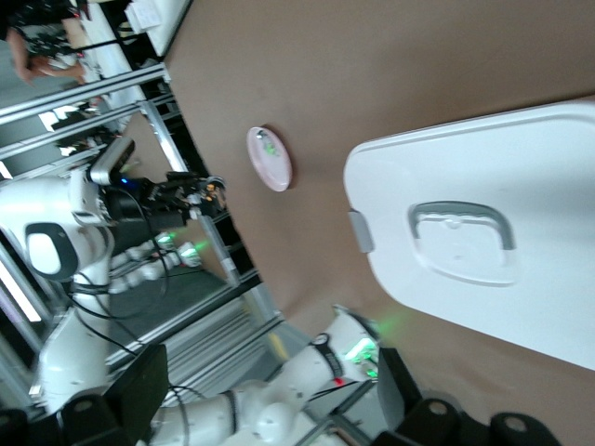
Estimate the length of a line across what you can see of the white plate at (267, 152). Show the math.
Actual span ≈ 17.7 cm
Edges: (254, 128), (285, 189)
Span in the image = sqrt((285 - 254)^2 + (189 - 128)^2) = 68 px
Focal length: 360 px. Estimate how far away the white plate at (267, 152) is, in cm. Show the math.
Distance from the camera = focal length * actual span / span in the image = 360 * 17.7 / 68 = 93.7 cm
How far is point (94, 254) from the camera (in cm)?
52.8
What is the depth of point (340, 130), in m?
0.686
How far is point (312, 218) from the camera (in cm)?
95.0
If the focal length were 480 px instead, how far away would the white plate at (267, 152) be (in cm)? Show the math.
Distance from the camera = focal length * actual span / span in the image = 480 * 17.7 / 68 = 124.9 cm
